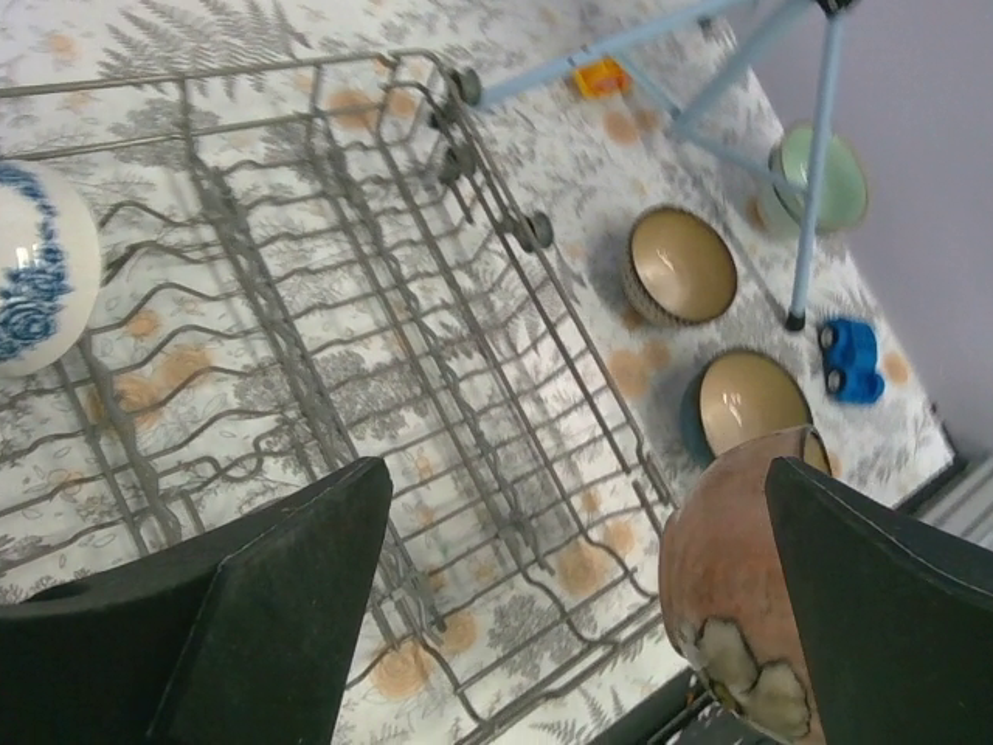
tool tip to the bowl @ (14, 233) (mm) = 342
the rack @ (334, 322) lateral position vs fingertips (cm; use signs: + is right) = -18.4
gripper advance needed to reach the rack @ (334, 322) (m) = 0.260
